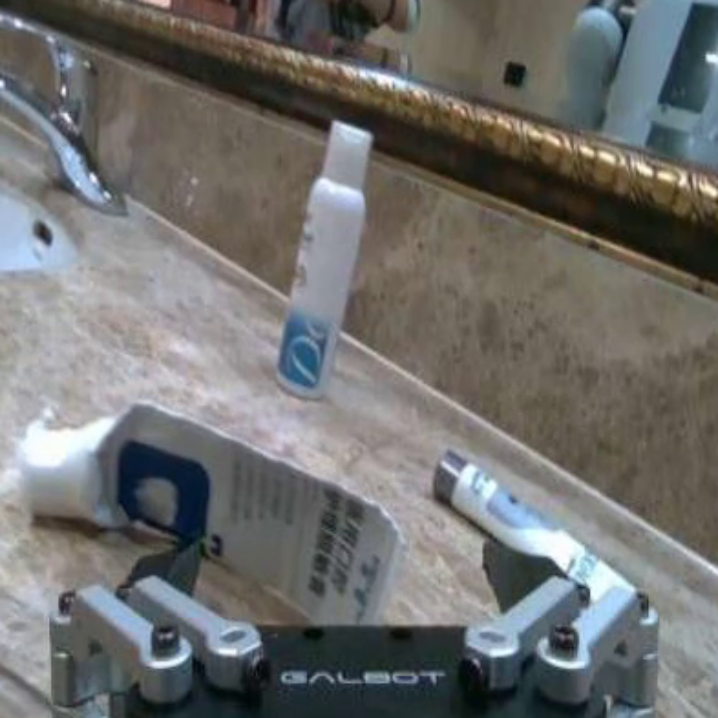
width (the blue label) ... 3.1 cm
front-most of the small thin tube, the blue label ... The small thin tube
Distance (the blue label, the small thin tube) ... 15.6 cm
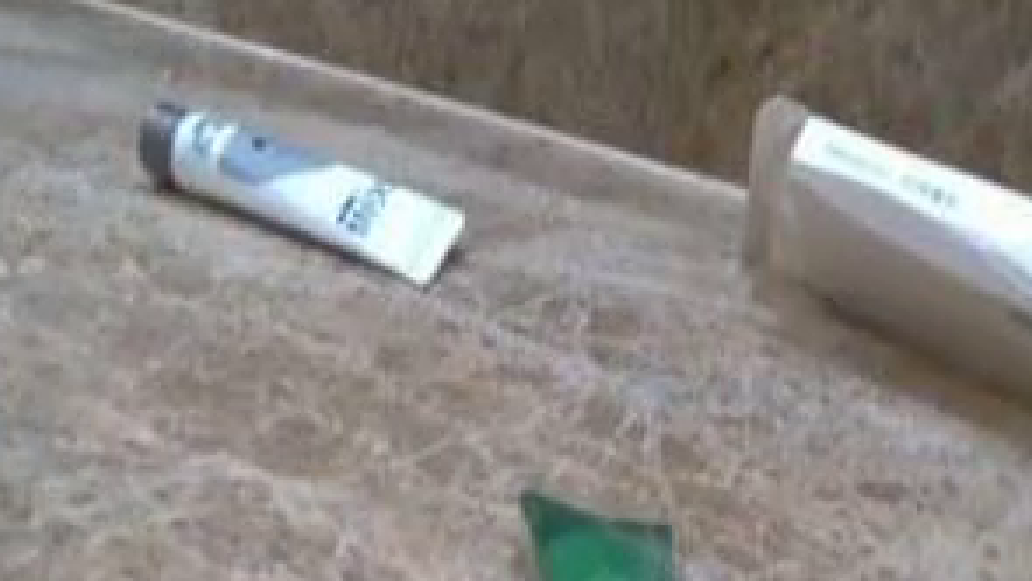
Distance (the small white tube, the white packet) ... 23.5 cm
